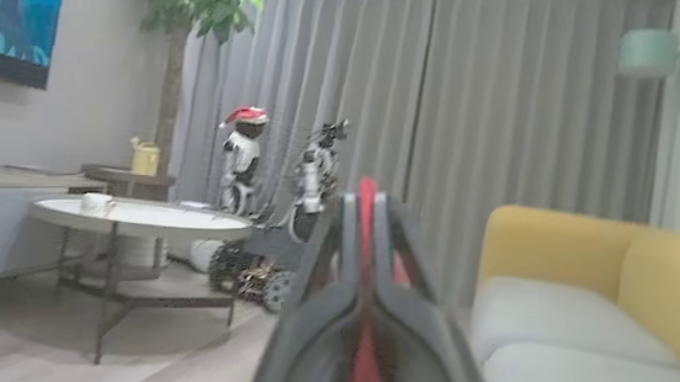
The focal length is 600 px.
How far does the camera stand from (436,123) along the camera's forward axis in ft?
12.448

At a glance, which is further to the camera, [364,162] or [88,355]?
[364,162]

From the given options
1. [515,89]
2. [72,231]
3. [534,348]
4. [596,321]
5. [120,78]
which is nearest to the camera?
[534,348]

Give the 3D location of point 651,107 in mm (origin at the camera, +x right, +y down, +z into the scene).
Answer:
(1867, -498, 3515)

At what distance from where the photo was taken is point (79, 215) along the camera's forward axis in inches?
76.45

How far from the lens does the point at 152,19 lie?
10.986ft

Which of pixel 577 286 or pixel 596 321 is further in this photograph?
pixel 577 286

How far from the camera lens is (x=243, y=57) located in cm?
407.3

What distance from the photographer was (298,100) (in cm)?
398.7

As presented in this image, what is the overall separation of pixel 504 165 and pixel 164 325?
2.239 metres

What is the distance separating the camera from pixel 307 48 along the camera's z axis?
13.092 ft

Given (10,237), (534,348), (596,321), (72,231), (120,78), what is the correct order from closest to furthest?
1. (534,348)
2. (596,321)
3. (10,237)
4. (72,231)
5. (120,78)

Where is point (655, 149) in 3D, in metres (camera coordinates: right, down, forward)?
(1.885, -0.245, 3.503)

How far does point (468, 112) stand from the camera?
375.2 cm

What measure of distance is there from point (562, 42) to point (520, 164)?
803 mm

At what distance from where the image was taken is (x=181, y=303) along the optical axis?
244.8 cm

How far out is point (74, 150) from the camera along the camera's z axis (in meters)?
3.032

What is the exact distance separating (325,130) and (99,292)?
1.278 meters

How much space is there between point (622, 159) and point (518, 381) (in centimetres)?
268.5

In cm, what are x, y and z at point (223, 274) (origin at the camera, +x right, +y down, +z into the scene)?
(-59.6, 42.7, 314.7)

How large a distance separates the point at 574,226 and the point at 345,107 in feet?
5.582

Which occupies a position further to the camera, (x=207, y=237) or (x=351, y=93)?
(x=351, y=93)

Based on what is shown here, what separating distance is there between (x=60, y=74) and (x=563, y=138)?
9.184ft
